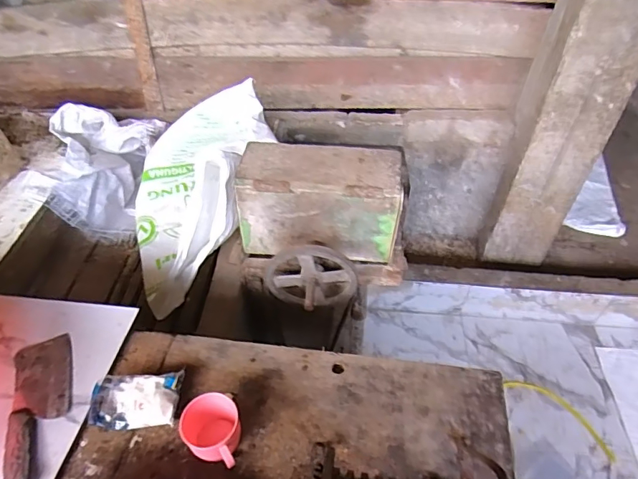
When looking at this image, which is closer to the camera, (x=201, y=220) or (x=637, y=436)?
(x=201, y=220)

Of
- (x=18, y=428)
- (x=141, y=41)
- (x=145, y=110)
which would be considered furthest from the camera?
(x=145, y=110)

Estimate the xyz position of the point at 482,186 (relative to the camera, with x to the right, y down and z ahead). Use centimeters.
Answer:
(66.7, -21.6, 191.3)

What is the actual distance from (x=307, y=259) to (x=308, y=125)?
894 mm

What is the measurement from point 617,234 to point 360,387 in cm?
202.7

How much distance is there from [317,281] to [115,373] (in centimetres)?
45.7

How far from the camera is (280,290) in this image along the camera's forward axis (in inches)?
42.17

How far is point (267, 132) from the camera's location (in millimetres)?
1524

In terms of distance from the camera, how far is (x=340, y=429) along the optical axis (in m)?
0.674

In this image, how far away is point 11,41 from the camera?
5.240 feet

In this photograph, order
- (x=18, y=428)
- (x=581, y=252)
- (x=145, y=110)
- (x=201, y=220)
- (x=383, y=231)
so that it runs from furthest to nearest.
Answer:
(x=581, y=252) → (x=145, y=110) → (x=201, y=220) → (x=383, y=231) → (x=18, y=428)

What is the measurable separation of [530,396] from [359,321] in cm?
76.9

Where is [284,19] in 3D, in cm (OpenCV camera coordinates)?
(-11.5, -72.8, 154.8)

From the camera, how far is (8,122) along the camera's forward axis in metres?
1.668

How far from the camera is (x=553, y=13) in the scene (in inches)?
58.70

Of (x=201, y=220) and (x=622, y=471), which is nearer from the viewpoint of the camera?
(x=201, y=220)

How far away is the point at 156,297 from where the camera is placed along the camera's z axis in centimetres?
115.7

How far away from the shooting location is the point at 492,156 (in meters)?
1.830

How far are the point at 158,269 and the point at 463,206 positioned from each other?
51.70 inches

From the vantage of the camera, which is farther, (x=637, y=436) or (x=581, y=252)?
(x=581, y=252)

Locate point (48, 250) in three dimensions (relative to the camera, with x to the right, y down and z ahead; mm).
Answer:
(-823, 34, 1422)

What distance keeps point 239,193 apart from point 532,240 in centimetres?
136.2

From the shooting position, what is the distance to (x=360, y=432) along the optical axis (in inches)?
26.29
